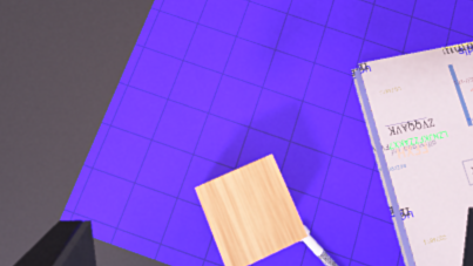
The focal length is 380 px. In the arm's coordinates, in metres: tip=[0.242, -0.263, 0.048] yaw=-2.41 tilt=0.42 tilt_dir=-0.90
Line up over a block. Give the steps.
Block: pixel (250, 213)
Going straight down, the gripper lands at: (253, 214)
Gap right in the image: about -0.001 m
Gap up in the image: about 0.001 m
Image right, in the arm's axes = (cos(yaw), sin(yaw)) = (cos(-2.41), sin(-2.41)) = (-0.744, -0.668)
Image up, in the arm's axes = (-sin(yaw), cos(yaw)) = (0.668, -0.744)
Move = gap right * image right + gap up * image up = -0.001 * (-0.744, -0.668) + 0.001 * (0.668, -0.744) = (0.001, 0.000) m
Goal = tip + move = (0.242, -0.263) + (0.001, 0.000) = (0.243, -0.263) m
Distance to move = sqrt(0.001^2 + 0.000^2) = 0.001 m
Lined up before the move (within 0.02 m)? 0.001 < 0.02, so yes
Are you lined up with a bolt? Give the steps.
Bolt: pixel (323, 256)
Going straight down, the gripper lands at: (253, 214)
Gap right in the image: about 0.041 m
Gap up in the image: about -0.028 m
Image right, in the arm's axes = (cos(yaw), sin(yaw)) = (cos(-2.41), sin(-2.41)) = (-0.744, -0.668)
Image up, in the arm's axes = (-sin(yaw), cos(yaw)) = (0.668, -0.744)
Move = gap right * image right + gap up * image up = 0.041 * (-0.744, -0.668) + (-0.028) * (0.668, -0.744) = (-0.049, -0.007) m
Goal = tip + move = (0.242, -0.263) + (-0.049, -0.007) = (0.193, -0.270) m
Distance to move = sqrt((-0.049)^2 + (-0.007)^2) = 0.049 m
Lined up (within 0.02 m)? 0.049 >= 0.02, so no
